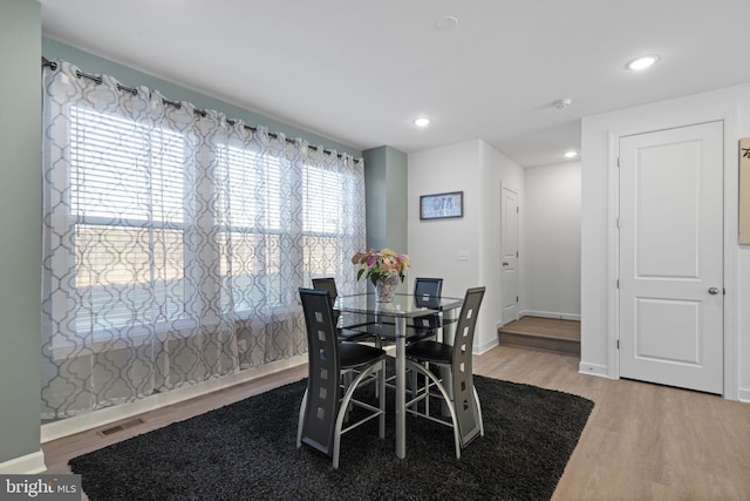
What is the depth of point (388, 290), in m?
2.66
